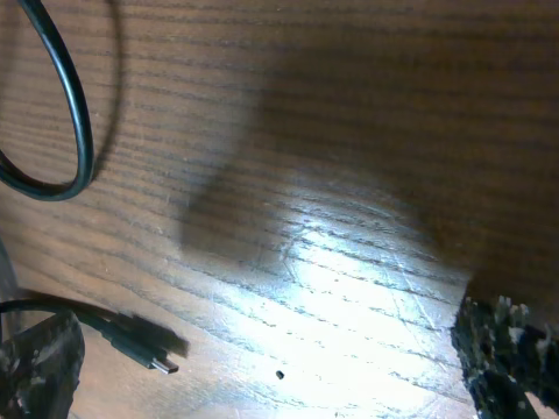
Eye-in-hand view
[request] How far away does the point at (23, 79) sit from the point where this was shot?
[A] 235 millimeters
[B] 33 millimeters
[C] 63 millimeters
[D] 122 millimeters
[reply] [D]
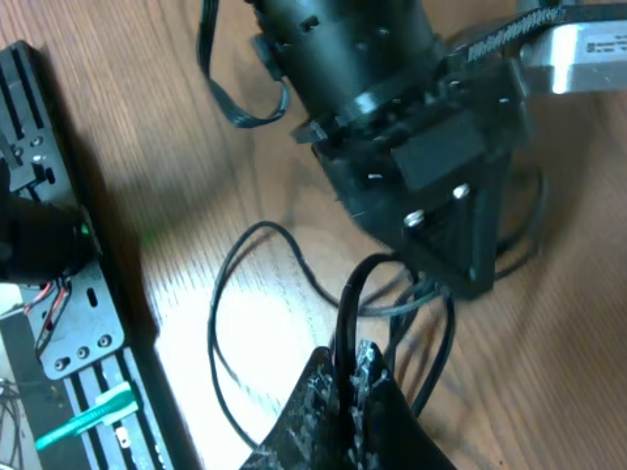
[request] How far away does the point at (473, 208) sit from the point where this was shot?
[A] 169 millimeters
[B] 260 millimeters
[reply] [A]
